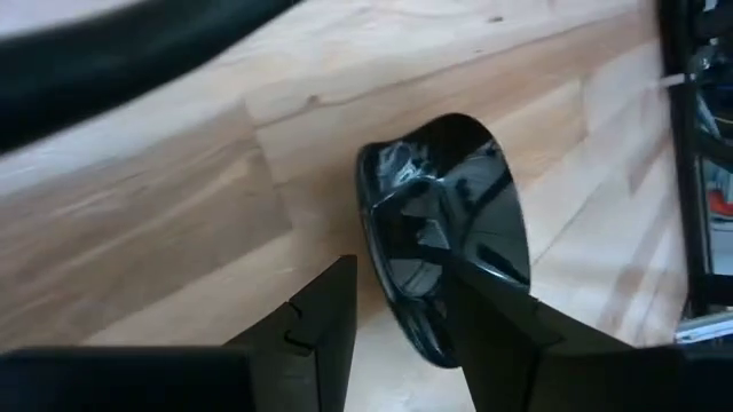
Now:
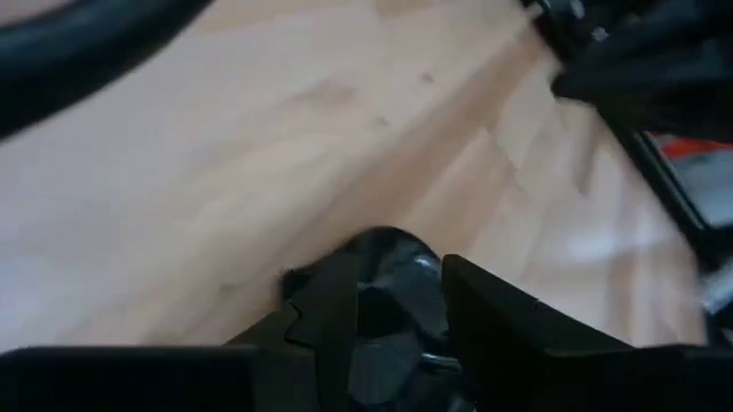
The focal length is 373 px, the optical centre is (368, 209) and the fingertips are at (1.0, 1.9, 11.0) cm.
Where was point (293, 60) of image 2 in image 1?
out of view
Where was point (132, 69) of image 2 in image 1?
out of view
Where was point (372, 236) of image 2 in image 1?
[458, 121]
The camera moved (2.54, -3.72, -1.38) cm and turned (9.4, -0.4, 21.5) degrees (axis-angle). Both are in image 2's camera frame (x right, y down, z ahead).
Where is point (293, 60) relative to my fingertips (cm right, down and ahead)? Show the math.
Match in image 1: out of view, so can't triangulate
Estimated depth ≈ 20.6 cm
Right of the camera ≈ -4.2 cm
Down from the camera ≈ -8.4 cm
From the fingertips = (right, down, depth) − fingertips = (-4.2, -8.4, 20.6) − (1.0, 1.9, 11.0) = (-5.2, -10.3, 9.6) cm
Between the fingers? no
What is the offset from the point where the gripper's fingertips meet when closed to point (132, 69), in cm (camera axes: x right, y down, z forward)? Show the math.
Match in image 1: out of view, so can't triangulate
Estimated depth ≈ 15.0 cm
Right of the camera ≈ -9.7 cm
Down from the camera ≈ -5.8 cm
From the fingertips = (right, down, depth) − fingertips = (-9.7, -5.8, 15.0) − (1.0, 1.9, 11.0) = (-10.7, -7.7, 4.0) cm
Between the fingers? no
